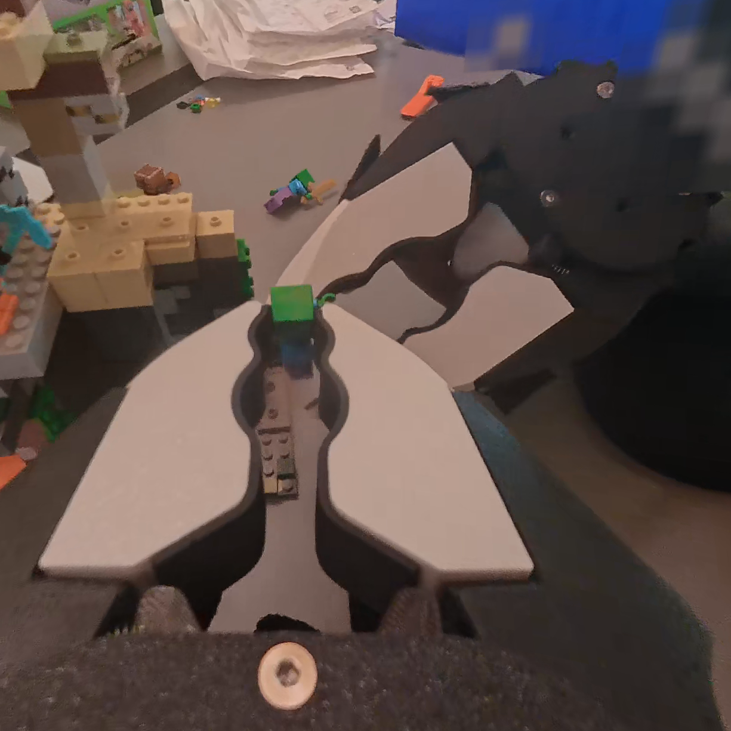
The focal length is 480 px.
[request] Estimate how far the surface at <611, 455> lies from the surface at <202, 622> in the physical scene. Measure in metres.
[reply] 0.20
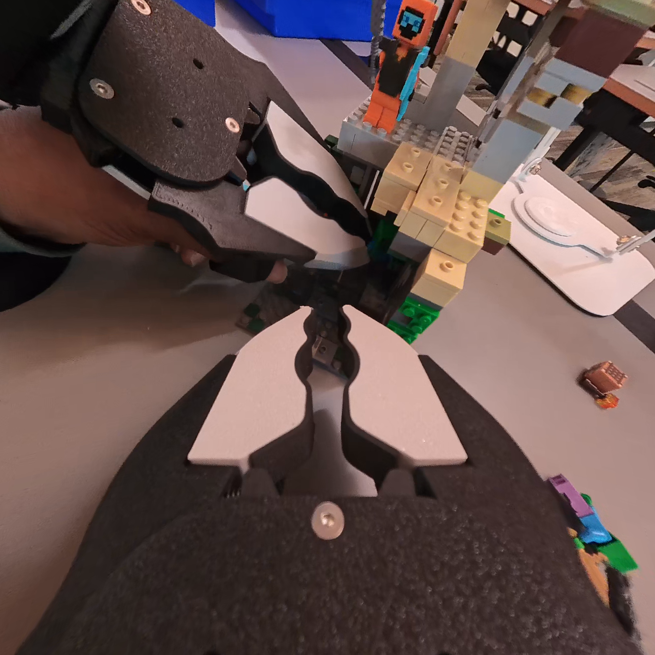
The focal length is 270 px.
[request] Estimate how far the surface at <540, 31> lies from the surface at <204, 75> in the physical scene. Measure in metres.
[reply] 0.13
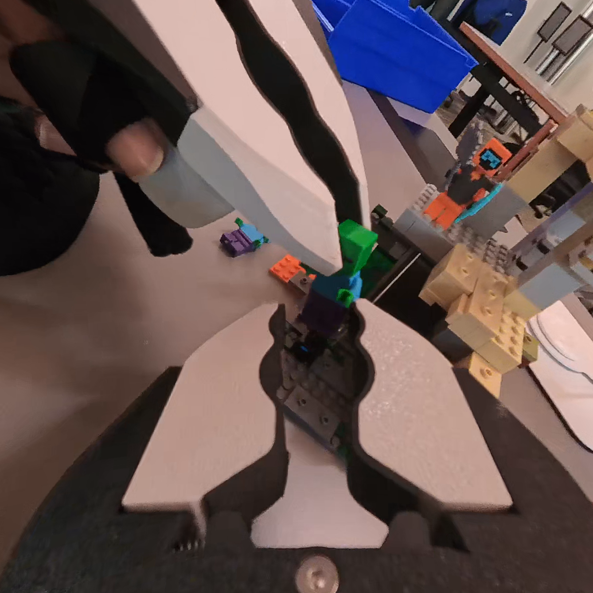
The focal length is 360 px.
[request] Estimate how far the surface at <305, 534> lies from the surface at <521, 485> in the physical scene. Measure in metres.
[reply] 0.13
